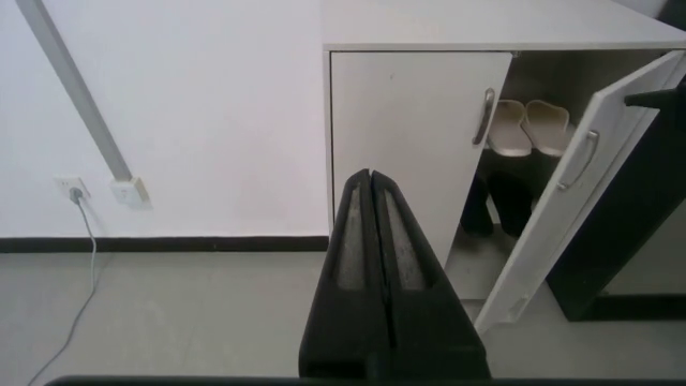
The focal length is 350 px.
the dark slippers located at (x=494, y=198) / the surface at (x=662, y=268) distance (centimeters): 48.3
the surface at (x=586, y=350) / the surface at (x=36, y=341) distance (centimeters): 170.4
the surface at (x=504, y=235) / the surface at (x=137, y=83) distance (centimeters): 117.6
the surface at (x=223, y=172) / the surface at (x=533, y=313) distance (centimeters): 110.2
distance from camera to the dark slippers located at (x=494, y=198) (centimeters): 97.3
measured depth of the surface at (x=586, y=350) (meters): 1.076
